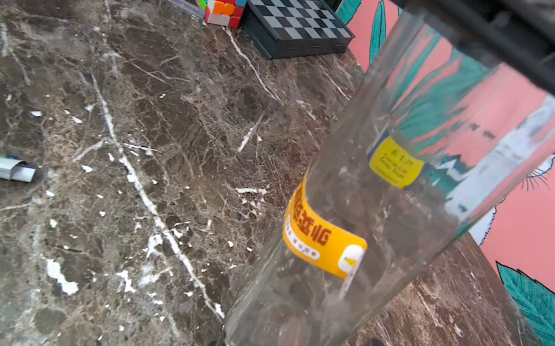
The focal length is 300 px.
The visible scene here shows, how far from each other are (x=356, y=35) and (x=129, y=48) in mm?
526

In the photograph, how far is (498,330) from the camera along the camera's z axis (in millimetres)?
401

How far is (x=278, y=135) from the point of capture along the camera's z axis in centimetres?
42.1

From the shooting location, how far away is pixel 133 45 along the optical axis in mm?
393

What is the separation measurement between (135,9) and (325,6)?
40.3 cm

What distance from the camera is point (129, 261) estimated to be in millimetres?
253

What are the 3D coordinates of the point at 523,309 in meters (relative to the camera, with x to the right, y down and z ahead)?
(0.415, 0.215, 0.478)

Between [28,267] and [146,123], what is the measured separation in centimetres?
16.5

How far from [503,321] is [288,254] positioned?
470mm

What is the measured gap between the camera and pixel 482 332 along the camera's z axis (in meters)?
0.38

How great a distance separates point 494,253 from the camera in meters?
0.51

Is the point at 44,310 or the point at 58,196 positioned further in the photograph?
the point at 58,196

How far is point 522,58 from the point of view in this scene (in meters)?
0.06

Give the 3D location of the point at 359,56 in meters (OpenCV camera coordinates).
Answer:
(0.198, -0.259, 0.716)

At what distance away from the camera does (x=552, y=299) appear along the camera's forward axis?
1.469 feet

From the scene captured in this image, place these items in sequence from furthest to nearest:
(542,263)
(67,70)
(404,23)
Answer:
(542,263)
(67,70)
(404,23)

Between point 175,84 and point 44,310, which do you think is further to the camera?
point 175,84

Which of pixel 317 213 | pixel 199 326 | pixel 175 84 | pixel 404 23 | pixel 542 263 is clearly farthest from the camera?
pixel 542 263

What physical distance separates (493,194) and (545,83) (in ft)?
0.11

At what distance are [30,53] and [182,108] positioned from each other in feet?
0.49

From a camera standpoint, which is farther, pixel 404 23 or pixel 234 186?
pixel 234 186

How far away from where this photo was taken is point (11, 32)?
1.068 ft

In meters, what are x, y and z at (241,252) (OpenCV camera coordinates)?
(-0.035, 0.075, 0.301)
